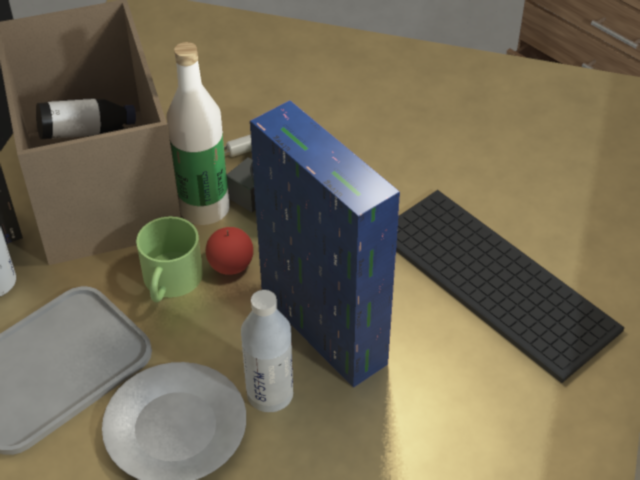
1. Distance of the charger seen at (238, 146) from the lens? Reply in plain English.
Depth: 1.75 metres.
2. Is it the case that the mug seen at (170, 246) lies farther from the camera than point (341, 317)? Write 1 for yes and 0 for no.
1
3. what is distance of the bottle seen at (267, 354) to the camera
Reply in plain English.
Maybe 1.35 metres.
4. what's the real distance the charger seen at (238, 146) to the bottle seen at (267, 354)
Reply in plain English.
That's roughly 0.50 metres.
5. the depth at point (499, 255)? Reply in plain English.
1.60 metres from the camera.
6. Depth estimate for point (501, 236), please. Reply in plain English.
1.63 metres, roughly.
